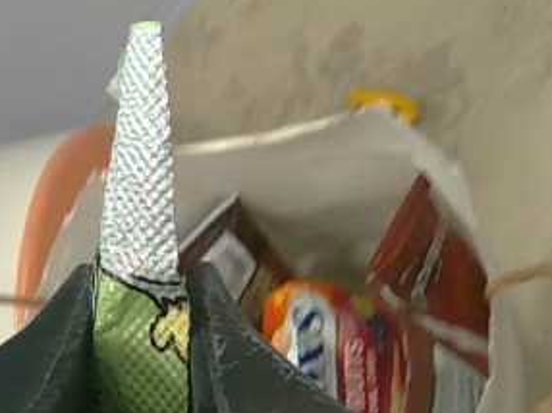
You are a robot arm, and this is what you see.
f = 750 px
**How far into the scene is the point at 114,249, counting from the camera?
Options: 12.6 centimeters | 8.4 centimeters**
12.6 centimeters

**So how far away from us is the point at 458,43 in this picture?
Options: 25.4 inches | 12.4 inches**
25.4 inches

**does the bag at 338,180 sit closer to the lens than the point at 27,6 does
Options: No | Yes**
Yes

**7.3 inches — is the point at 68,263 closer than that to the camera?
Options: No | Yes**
No

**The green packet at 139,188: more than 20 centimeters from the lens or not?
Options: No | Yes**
No

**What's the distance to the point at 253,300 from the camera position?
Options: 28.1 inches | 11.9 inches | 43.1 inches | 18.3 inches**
18.3 inches

